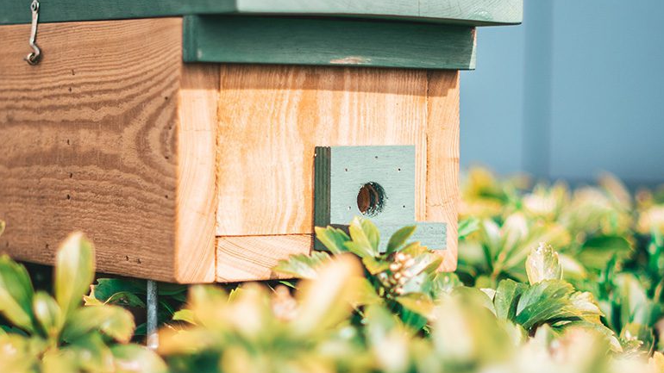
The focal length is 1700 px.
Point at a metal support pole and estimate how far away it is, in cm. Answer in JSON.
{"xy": [153, 315], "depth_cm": 102.1}
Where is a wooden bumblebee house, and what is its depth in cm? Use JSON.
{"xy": [202, 111], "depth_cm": 98.8}
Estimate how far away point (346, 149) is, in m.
1.036
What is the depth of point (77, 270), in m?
0.859
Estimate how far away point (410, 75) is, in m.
1.075
